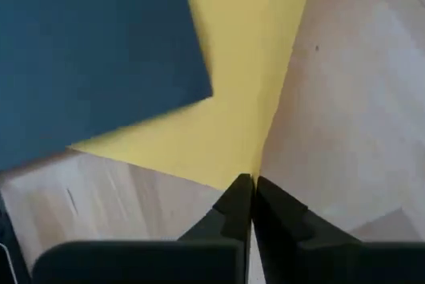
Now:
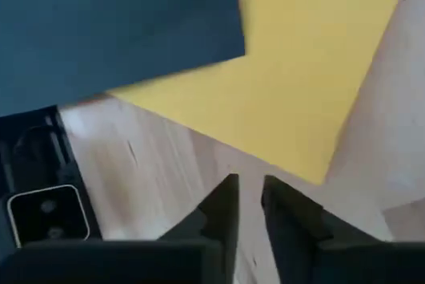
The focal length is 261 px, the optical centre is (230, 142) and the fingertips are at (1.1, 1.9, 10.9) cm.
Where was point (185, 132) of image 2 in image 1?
[127, 175]
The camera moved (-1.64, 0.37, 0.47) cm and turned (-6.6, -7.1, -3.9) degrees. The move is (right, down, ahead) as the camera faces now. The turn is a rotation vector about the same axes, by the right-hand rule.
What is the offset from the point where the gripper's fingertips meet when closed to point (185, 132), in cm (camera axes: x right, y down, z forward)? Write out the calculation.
Same point in image 1: (127, 175)
Lens distortion: small
Corrected for the turn = (127, 175) rotated by (6.6, 7.1, 3.9) degrees = (162, 138)
Parallax in x = 162 - 185 = -23 px
Pixels from centre = 162 - 230 = -68 px
Depth = (focal length * move right - pixels from centre * move ahead) / parallax = (261 * (-1.64) - (-68) * 0.47) / (-23) = (-428.04 - (-31.96)) / (-23) = -396.08 / (-23) = 17.2 cm
Right of the camera = (x - centre x) * depth / focal length = (185 - 230) * 17.2 / 261 = -3.0 cm
Down from the camera = (y - centre y) * depth / focal length = (132 - 142) * 17.2 / 261 = -0.7 cm
From the fingertips = (right, down, depth) - fingertips = (-3.0, -0.7, 17.2) - (1.1, 1.9, 10.9) = (-4.1, -2.6, 6.3) cm
Is that point where the fingertips would close? no
